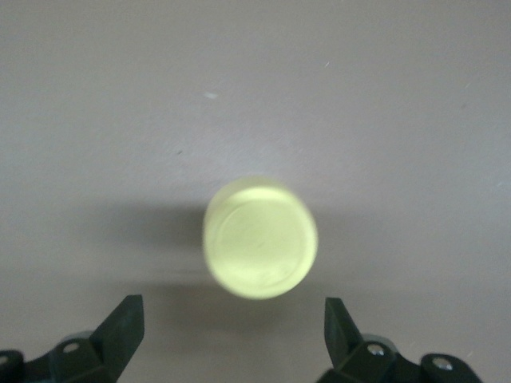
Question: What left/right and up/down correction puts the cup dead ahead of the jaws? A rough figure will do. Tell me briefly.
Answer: 1 cm right and 4 cm up, then it's aligned.

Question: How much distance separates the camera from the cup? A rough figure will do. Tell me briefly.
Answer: Approximately 15 cm.

